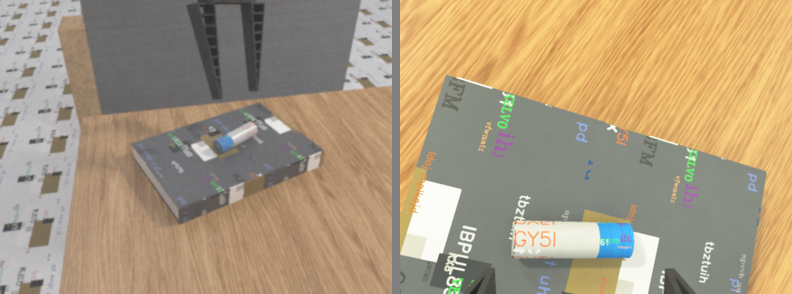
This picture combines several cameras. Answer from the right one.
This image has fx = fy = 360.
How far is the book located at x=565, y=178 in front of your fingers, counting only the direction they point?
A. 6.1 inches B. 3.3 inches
B
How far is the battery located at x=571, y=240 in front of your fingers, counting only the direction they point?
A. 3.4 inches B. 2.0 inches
B
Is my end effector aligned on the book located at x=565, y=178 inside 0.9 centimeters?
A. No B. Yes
A
